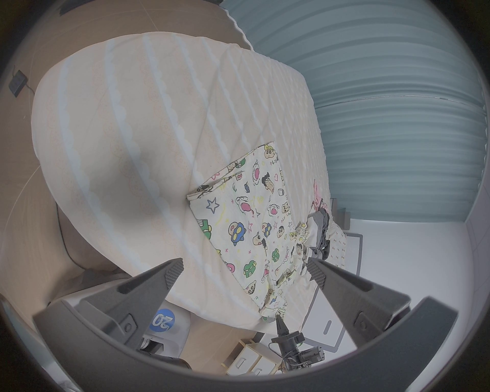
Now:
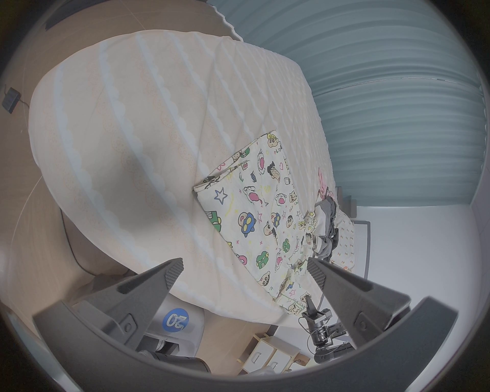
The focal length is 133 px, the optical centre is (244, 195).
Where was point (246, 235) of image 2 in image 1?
[235, 244]
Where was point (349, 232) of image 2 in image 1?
[341, 244]
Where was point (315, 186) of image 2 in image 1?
[309, 198]
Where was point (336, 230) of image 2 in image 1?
[328, 241]
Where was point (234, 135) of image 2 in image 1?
[231, 145]
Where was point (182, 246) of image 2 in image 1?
[172, 251]
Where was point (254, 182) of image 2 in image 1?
[247, 192]
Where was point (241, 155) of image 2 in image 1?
[236, 166]
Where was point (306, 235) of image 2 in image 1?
[297, 245]
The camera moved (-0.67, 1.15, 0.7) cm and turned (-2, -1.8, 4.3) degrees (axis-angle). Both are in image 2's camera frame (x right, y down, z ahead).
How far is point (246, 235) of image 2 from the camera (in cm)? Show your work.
Same point in image 1: (235, 244)
Lens distortion: small
With the camera's turn undone = (235, 244) rotated by (2, 1.8, -4.3) degrees = (243, 239)
Disparity in y = 239 - 235 = 4 px, too small to triangulate
Estimated depth: about 25.9 cm
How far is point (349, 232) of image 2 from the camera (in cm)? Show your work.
Same point in image 1: (341, 244)
Lens distortion: too large to triangulate
Estimated depth: about 134.4 cm
